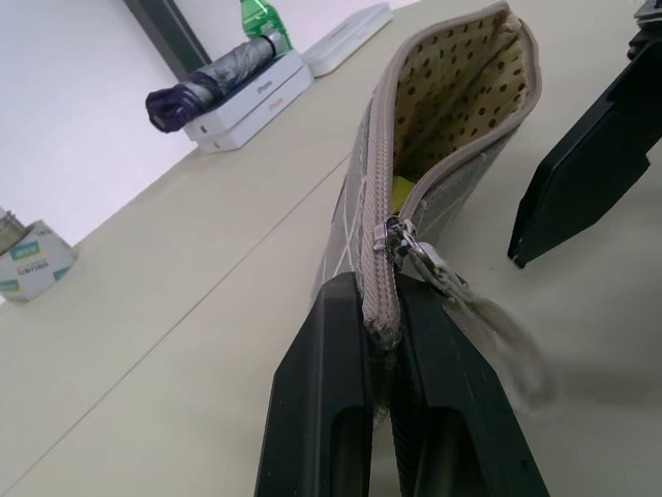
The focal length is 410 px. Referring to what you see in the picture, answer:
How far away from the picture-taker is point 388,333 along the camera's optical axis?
2.71 inches

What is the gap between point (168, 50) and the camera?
0.851 metres

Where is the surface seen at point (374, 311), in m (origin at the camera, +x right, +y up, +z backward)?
(0.007, -0.010, -0.070)

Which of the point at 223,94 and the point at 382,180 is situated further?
the point at 223,94

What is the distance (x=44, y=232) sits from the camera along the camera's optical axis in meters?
0.481

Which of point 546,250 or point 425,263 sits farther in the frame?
point 546,250

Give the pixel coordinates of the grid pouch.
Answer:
(446,154)

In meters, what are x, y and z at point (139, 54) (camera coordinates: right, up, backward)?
(-0.411, 0.421, -0.860)

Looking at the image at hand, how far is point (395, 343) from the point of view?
69 mm

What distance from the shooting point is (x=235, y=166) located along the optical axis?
490mm

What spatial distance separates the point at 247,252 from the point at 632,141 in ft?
0.821

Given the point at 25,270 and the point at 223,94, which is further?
the point at 223,94

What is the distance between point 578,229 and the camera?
0.132 meters

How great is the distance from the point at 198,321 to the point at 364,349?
233 millimetres

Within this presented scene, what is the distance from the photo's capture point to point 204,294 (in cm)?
29.8

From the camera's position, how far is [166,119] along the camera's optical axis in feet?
1.670

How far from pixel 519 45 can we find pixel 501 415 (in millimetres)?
138

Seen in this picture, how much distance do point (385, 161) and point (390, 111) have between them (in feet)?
0.069
